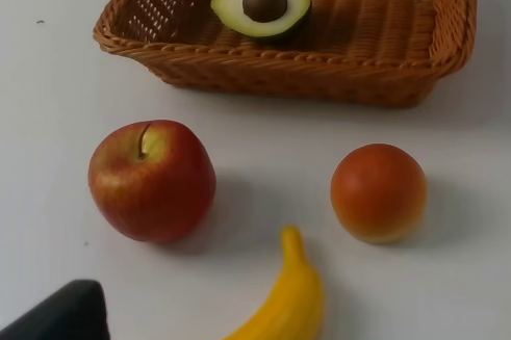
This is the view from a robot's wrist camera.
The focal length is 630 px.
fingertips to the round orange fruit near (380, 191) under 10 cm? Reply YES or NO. NO.
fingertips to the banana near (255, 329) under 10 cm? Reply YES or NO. NO.
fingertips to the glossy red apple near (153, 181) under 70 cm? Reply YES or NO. YES.
